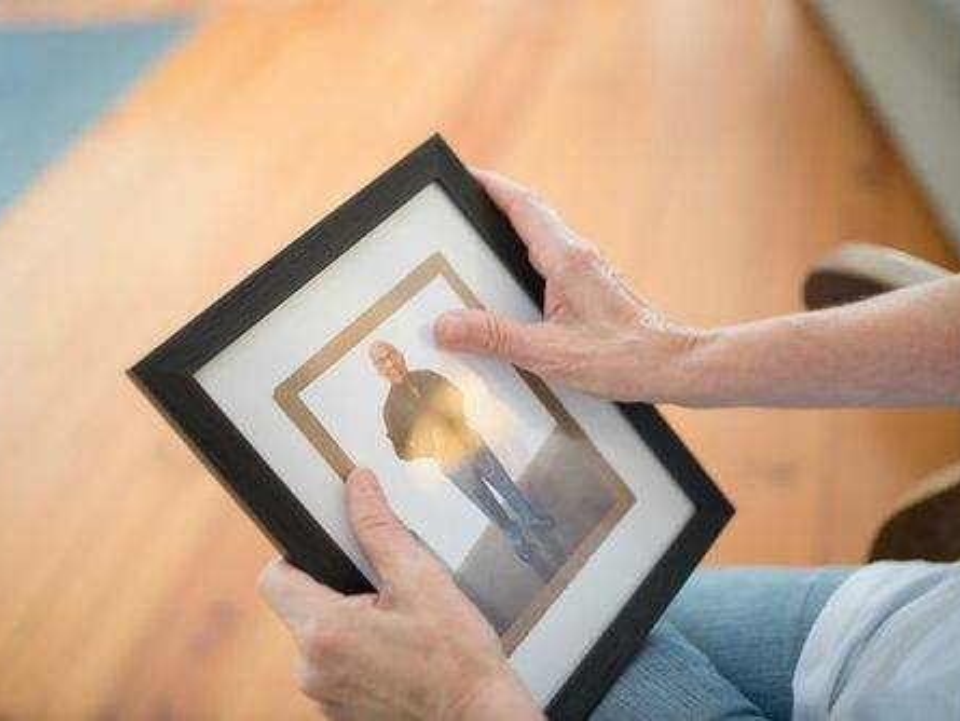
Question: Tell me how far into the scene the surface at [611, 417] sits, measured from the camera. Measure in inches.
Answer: 31.8 inches

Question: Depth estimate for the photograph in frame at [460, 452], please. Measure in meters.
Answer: 0.768 meters

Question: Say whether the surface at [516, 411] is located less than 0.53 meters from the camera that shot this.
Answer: No

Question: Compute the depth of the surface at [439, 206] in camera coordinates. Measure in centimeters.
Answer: 76.5 centimeters

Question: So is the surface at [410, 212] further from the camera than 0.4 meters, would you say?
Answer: Yes

